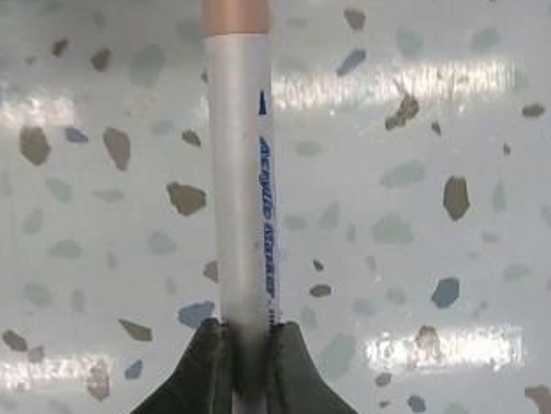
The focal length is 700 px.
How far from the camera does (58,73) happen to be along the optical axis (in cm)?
33.1

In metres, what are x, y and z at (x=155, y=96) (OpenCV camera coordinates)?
(-0.057, -0.052, 0.331)

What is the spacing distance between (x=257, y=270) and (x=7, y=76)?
0.814 feet

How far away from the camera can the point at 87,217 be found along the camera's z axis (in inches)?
13.17

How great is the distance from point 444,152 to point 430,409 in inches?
4.94

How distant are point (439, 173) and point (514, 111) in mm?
45

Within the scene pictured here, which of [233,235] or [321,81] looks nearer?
[233,235]

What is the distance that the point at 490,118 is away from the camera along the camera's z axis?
33.1cm

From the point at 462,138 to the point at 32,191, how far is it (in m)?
0.207

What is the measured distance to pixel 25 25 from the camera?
1.083 ft

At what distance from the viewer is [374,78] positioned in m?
0.330

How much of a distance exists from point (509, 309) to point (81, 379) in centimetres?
21.3

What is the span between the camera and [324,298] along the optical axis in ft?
1.101

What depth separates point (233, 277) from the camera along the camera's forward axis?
130mm

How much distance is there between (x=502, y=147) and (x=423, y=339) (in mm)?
99

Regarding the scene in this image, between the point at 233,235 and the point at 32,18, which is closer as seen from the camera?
the point at 233,235

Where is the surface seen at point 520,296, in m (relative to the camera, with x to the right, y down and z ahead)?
(0.118, 0.044, 0.335)

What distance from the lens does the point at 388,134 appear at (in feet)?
1.087

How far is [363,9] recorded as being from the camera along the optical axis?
1.078 feet

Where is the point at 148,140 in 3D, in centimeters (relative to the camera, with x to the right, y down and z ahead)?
(-6.1, -3.2, 33.2)

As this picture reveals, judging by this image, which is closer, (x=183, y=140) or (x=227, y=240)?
(x=227, y=240)
